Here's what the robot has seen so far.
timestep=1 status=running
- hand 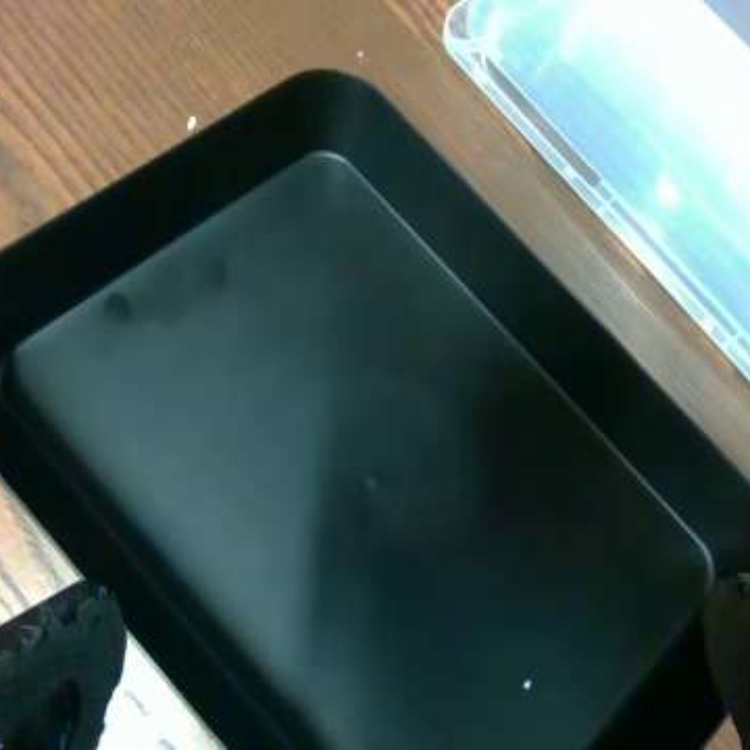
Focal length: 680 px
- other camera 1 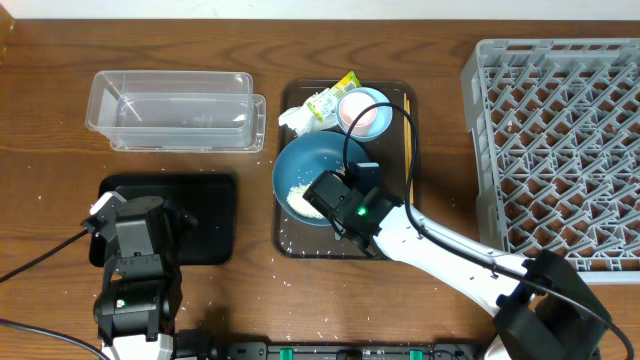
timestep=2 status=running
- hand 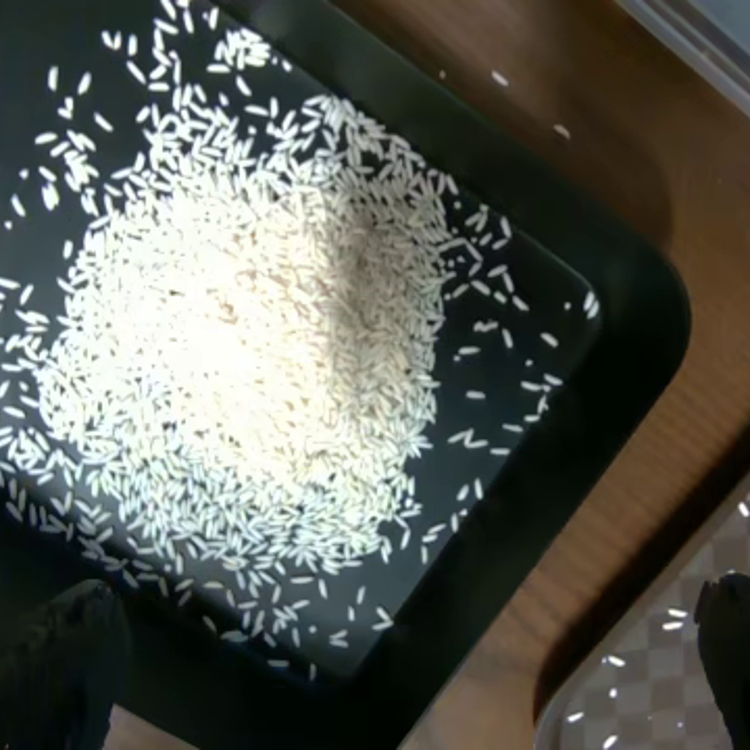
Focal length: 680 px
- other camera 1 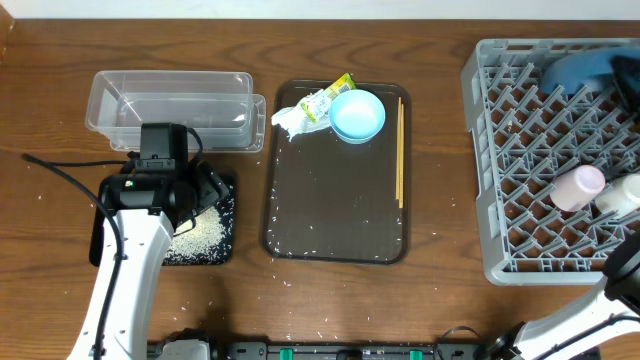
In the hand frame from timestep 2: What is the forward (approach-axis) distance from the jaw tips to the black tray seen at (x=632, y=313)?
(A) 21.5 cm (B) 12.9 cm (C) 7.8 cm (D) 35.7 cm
(B)
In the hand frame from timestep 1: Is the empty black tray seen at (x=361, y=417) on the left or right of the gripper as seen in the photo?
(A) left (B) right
(A)
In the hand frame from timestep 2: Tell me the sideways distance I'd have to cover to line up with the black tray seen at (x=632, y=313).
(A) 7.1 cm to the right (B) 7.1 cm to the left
(A)
